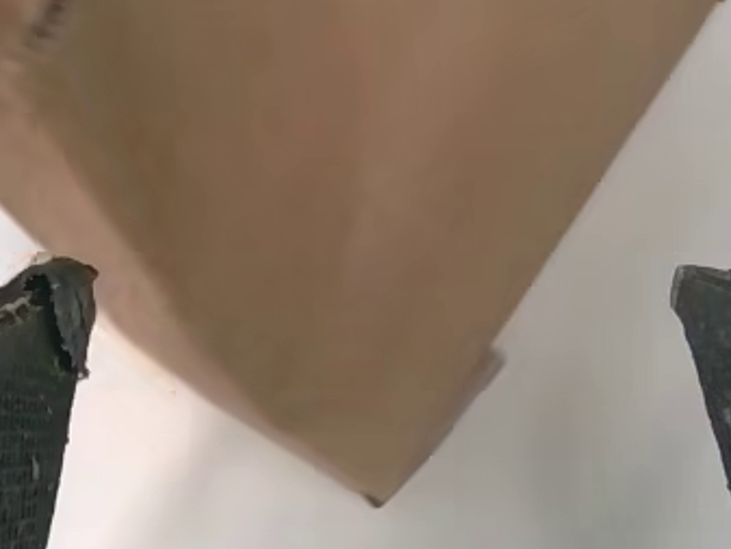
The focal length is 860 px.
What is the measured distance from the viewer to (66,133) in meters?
0.108

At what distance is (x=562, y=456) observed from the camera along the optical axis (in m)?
0.199

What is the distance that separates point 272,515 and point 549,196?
4.04 inches

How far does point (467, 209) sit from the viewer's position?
0.183 metres

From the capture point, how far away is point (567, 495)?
196 millimetres

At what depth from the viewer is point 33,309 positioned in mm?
86

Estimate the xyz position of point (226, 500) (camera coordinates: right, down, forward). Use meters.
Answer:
(-0.035, 0.057, 0.217)

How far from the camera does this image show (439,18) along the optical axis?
0.545 feet

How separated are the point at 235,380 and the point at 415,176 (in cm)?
5.4

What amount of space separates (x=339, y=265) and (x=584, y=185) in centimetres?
7.7

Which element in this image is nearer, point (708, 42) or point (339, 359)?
point (339, 359)

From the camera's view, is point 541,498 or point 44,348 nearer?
point 44,348

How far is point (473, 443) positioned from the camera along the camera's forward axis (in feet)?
0.675

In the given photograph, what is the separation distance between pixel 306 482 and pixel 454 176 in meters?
0.087

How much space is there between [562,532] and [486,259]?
0.204ft

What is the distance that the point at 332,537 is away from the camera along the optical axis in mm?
208

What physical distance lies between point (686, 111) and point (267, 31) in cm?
12.5

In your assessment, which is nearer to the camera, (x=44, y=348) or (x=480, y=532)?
(x=44, y=348)

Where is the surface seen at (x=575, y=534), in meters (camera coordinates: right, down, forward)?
(0.045, 0.057, 0.193)

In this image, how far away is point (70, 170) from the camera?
0.366ft

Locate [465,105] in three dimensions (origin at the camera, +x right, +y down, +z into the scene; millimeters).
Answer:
(20, -35, 174)

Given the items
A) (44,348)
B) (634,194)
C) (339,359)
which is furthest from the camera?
(634,194)

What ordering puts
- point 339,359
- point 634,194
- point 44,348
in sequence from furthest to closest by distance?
point 634,194 → point 339,359 → point 44,348
